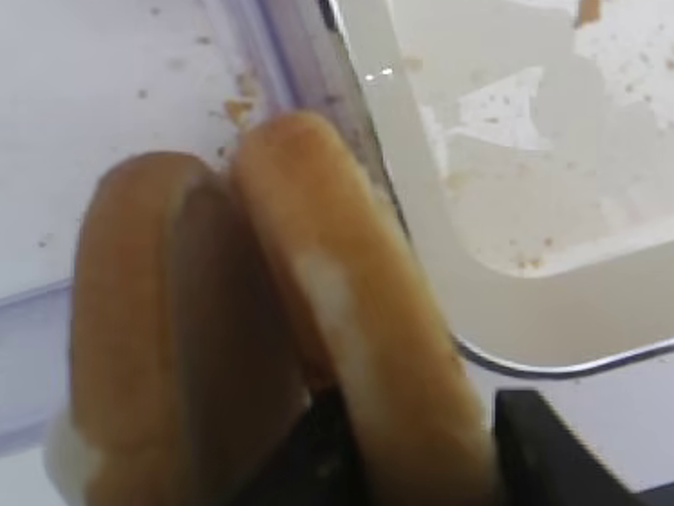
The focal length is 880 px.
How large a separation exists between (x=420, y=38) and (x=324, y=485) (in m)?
0.102

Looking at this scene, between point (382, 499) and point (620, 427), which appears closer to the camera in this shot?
point (382, 499)

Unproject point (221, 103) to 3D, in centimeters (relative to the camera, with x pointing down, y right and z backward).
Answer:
(-2.9, -2.2, -17.6)

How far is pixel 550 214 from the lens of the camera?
184 millimetres

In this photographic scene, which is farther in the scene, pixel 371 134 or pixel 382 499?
pixel 371 134

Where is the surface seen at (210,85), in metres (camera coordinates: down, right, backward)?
(-0.032, -0.024, -0.174)

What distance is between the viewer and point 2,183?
18.2 cm

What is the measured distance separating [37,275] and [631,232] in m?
0.125

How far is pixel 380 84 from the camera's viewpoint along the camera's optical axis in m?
0.170

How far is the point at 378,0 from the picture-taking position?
16.4 centimetres

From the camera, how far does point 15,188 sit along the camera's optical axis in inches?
7.19

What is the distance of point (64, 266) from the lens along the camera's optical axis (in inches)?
7.49

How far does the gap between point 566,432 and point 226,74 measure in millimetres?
104

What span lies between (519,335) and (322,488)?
0.318 feet

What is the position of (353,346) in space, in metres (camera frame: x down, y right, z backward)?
(0.010, 0.002, -0.096)

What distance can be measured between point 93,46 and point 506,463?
0.114m

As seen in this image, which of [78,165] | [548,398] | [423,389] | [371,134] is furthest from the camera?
[548,398]

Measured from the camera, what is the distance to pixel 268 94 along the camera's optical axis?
175 mm

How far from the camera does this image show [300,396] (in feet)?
0.440

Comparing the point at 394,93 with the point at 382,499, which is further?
the point at 394,93

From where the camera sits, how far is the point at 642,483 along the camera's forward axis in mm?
219

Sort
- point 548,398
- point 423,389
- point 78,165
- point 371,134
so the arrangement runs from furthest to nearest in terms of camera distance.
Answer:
point 548,398, point 78,165, point 371,134, point 423,389

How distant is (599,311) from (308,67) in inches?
3.04
